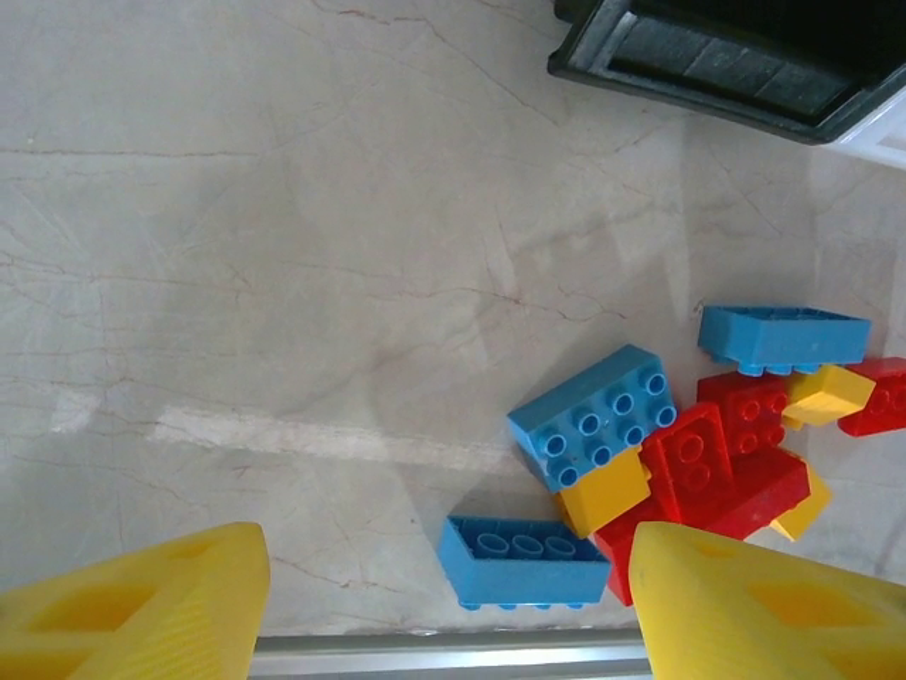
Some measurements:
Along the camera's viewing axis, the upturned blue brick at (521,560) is 21.2 centimeters out.
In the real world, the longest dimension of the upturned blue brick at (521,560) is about 6.7 centimeters.
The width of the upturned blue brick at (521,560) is 3.6 centimeters.
